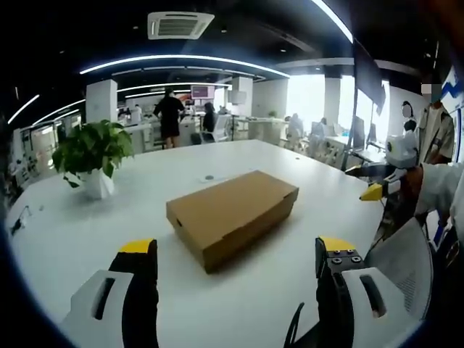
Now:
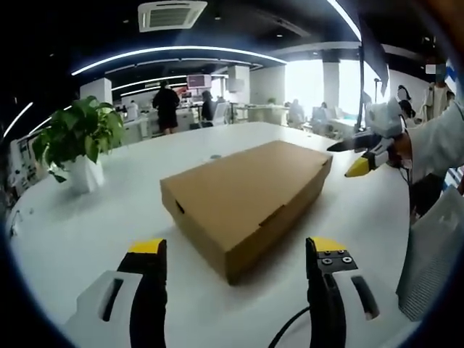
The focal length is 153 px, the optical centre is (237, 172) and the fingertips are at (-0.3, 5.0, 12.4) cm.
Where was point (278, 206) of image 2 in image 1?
[241, 225]
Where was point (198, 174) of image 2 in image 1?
[195, 199]
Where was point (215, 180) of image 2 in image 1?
[206, 205]
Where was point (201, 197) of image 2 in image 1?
[195, 216]
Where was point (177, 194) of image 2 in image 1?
[178, 214]
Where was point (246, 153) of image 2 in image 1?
[234, 181]
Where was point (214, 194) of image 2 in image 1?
[203, 215]
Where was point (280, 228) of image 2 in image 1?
[244, 239]
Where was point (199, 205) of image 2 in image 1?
[193, 221]
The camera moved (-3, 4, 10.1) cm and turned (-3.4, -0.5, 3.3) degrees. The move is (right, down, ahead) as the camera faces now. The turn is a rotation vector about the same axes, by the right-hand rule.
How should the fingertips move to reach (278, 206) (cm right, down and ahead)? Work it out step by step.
Same point in image 1: (241, 225)
Lens distortion: small
With the camera's turn undone = (241, 225) rotated by (3.4, 0.5, -3.3) degrees = (245, 215)
Disparity in x = 245 − 278 = -33 px
Pixels from centre = 245 − 237 = 8 px
Depth = (focal length × move right − pixels from centre × move ahead) / disparity = (153 × (-3) − 8 × 10.1) / (-33) = (-459 − 80.8) / (-33) = -539.8 / (-33) = 16.4 cm
Right of the camera ≈ 4.5 cm
Down from the camera ≈ 3.8 cm
From the fingertips = (right, down, depth) − fingertips = (4.5, 3.8, 16.4) − (-0.3, 5.0, 12.4) = (4.8, -1.2, 4.0) cm
Would the fingertips close on that exact spot? no
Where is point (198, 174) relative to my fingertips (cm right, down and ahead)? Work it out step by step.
Same point in image 1: (195, 199)
Lens distortion: small
With the camera's turn undone = (195, 199) rotated by (3.4, 0.5, -3.3) degrees = (198, 192)
Disparity in y = 192 − 174 = 18 px
Pixels from centre = 192 − 172 = 20 px
Depth = (focal length × move down − pixels from centre × move ahead) / disparity = (153 × 4 − 20 × 10.1) / 18 = (612 − 202) / 18 = 410 / 18 = 22.8 cm
Right of the camera ≈ -6.0 cm
Down from the camera ≈ 0.2 cm
From the fingertips = (right, down, depth) − fingertips = (-6.0, 0.2, 22.8) − (-0.3, 5.0, 12.4) = (-5.7, -4.8, 10.4) cm
Would the fingertips close on that exact spot? no
